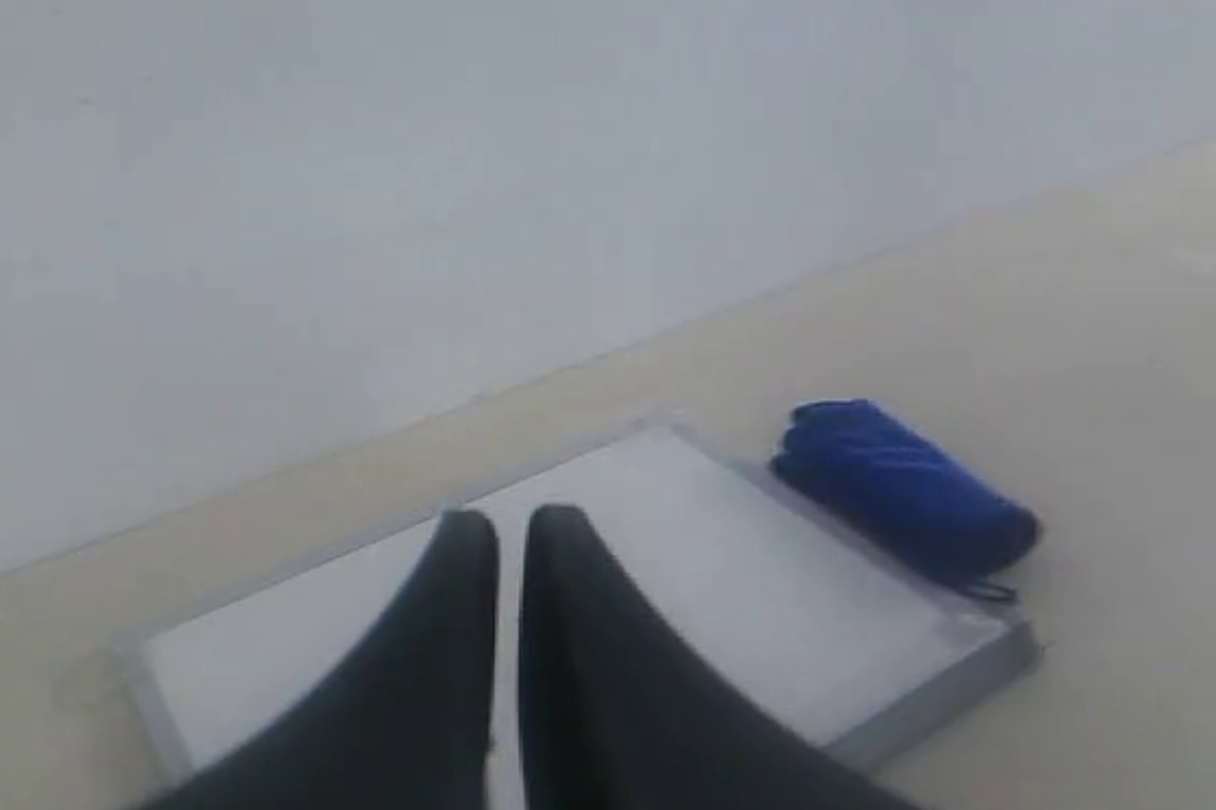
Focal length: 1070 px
[request] What is the length of the blue cloth at its widest or tallest, whichever is longer? [cm]
[reply] 16.1 cm
[request] How wide must the gripper open to fit around the blue cloth? [cm]
[reply] 7.0 cm
[request] Give me the range from the camera to the whiteboard. [cm]
[reply] 61.0 cm
[request] What's the camera depth reading for the blue cloth? [cm]
[reply] 63.9 cm
